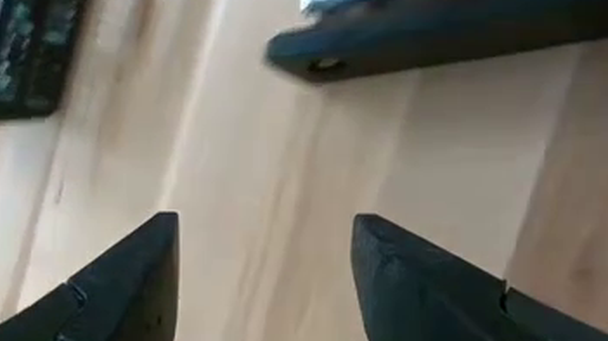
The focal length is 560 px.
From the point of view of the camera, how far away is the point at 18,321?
2.43 inches

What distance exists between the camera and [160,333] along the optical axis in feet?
0.281

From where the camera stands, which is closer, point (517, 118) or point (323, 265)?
point (517, 118)

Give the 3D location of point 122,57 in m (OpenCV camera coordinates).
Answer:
(-0.091, -0.056, 0.269)

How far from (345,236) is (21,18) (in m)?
0.182

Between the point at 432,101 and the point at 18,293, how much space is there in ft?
0.802

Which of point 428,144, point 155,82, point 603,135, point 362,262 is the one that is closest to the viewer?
point 362,262

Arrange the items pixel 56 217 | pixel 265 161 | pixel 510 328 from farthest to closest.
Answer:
pixel 56 217, pixel 265 161, pixel 510 328

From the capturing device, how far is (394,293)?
89 mm

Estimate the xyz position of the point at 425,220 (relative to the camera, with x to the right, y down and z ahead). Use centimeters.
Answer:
(3.8, 1.6, 19.2)

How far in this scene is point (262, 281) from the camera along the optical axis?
0.721ft

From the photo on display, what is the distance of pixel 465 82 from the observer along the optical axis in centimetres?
18.9

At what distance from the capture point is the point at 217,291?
0.230 metres

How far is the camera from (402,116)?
0.198 metres

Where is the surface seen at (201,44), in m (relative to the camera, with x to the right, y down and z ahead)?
(-0.046, -0.056, 0.244)

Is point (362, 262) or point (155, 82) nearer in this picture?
point (362, 262)

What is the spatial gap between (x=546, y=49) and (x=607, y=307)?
0.245 feet

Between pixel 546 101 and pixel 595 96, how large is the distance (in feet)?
0.040

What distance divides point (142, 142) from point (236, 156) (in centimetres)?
5.5

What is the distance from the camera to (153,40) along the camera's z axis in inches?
10.18

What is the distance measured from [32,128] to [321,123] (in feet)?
0.601

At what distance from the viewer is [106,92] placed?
27.2 cm

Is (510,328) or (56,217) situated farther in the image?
(56,217)
